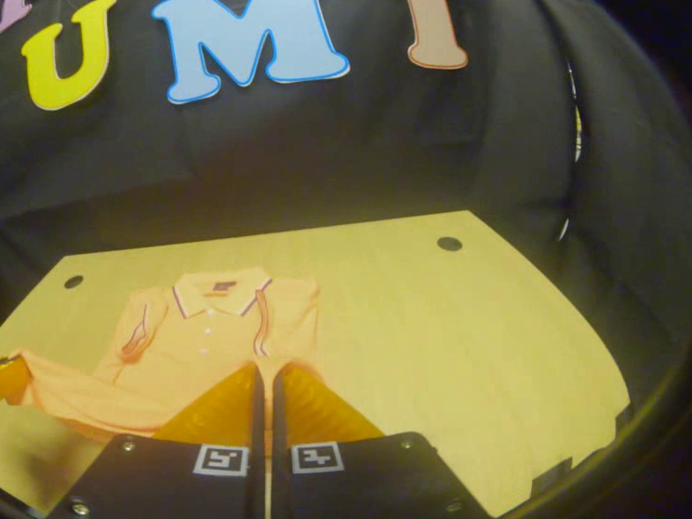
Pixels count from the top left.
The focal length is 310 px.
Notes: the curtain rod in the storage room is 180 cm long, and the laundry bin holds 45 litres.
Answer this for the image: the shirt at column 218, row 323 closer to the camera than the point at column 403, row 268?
Yes.
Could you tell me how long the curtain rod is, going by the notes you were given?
180 cm
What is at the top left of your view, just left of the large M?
It is a yellow cutout of the letter U.
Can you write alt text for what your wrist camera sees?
A gripper reaches toward a peach-orange collared shirt lying on a yellowish table in front of a dark fabric backdrop with colourful letters.
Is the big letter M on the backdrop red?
No, it's light blue.
